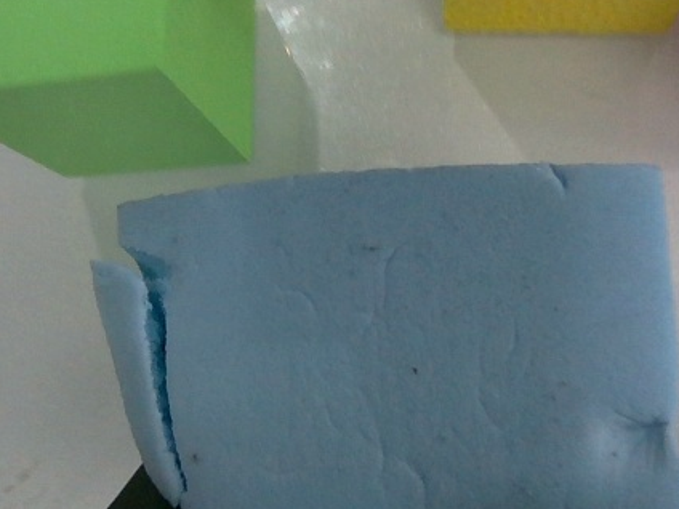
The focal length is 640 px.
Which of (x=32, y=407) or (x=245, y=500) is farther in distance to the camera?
(x=32, y=407)

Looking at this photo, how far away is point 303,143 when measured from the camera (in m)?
0.190

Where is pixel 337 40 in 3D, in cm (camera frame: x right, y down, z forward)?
(-0.1, -6.6, 19.5)

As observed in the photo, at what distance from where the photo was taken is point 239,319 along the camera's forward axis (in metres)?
0.069

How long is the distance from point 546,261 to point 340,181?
0.90 inches

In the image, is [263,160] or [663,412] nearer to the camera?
[663,412]

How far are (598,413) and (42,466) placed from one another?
173mm

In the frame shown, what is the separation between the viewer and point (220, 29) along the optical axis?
163 mm

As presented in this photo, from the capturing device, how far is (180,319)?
0.230ft

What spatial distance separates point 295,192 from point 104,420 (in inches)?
5.67

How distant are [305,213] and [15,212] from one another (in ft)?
0.552

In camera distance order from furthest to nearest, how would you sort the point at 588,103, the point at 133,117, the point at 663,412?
the point at 588,103, the point at 133,117, the point at 663,412

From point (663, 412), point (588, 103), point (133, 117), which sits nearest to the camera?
point (663, 412)

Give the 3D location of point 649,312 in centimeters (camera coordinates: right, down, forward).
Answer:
(3.1, 0.6, 6.6)

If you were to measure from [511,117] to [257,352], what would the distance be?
13.6 centimetres

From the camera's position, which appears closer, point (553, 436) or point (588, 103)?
point (553, 436)

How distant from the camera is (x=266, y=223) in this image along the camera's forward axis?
0.070 meters

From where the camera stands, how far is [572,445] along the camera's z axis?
6.5 cm

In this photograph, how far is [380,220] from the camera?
0.068 m

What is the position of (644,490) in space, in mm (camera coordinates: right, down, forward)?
(30, 23, 65)

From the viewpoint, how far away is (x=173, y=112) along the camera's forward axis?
150mm

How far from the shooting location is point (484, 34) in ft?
0.611
